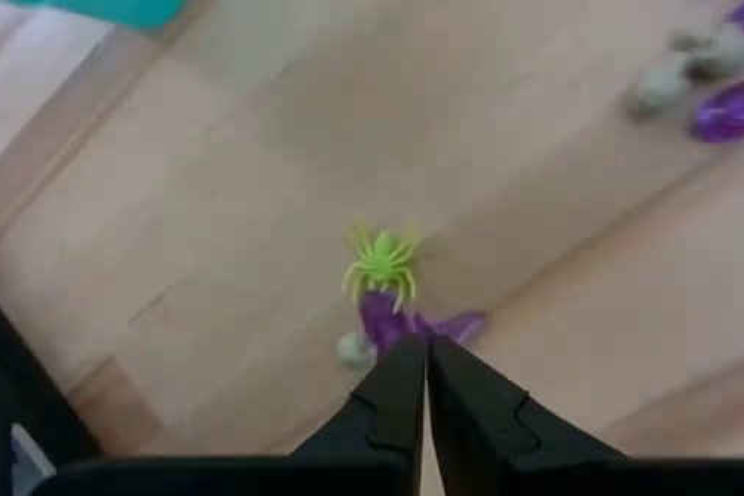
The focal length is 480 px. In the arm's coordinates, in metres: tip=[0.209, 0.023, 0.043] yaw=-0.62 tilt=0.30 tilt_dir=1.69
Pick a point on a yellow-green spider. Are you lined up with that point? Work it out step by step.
Yellow-green spider: pixel (382, 272)
Going straight down, the gripper lands at: (446, 305)
Offset right in the picture ≈ -0.023 m
Offset up in the picture ≈ 0.011 m
Picture right, in the arm's axes = (cos(yaw), sin(yaw)) = (cos(-0.62), sin(-0.62)) = (0.814, -0.581)
Picture up, in the arm's axes = (-sin(yaw), cos(yaw)) = (0.581, 0.814)
Move = offset right * picture right + offset up * picture up = -0.023 * (0.814, -0.581) + 0.011 * (0.581, 0.814) = (-0.012, 0.022) m
Target = tip + move = (0.209, 0.023) + (-0.012, 0.022) = (0.197, 0.045) m
Length of the move = sqrt((-0.012)^2 + 0.022^2) = 0.025 m
Lined up (within 0.02 m)? 0.025 >= 0.02, so no
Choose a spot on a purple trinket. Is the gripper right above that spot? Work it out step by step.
Purple trinket: pixel (735, 113)
Going straight down, the gripper lands at: (446, 305)
Offset right in the picture ≈ 0.085 m
Offset up in the picture ≈ 0.060 m
Picture right, in the arm's axes = (cos(yaw), sin(yaw)) = (cos(-0.62), sin(-0.62)) = (0.814, -0.581)
Picture up, in the arm's axes = (-sin(yaw), cos(yaw)) = (0.581, 0.814)
Move = offset right * picture right + offset up * picture up = 0.085 * (0.814, -0.581) + 0.060 * (0.581, 0.814) = (0.104, -0.001) m
Target = tip + move = (0.209, 0.023) + (0.104, -0.001) = (0.313, 0.022) m
Length of the move = sqrt(0.104^2 + (-0.001)^2) = 0.104 m
Lined up (within 0.02 m)? 0.104 >= 0.02, so no
